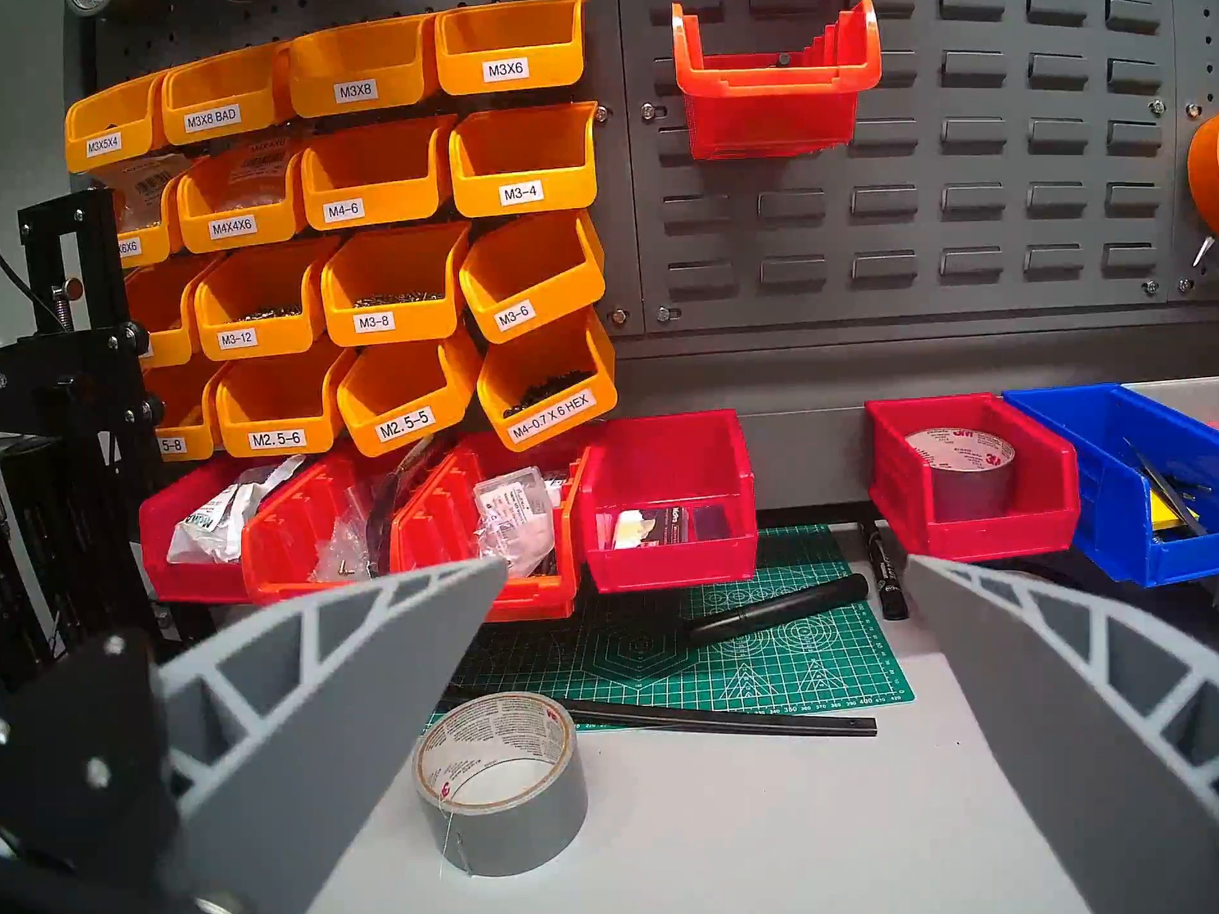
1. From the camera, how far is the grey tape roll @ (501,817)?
Its depth is about 27.6 centimeters.
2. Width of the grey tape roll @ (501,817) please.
7.8 centimeters
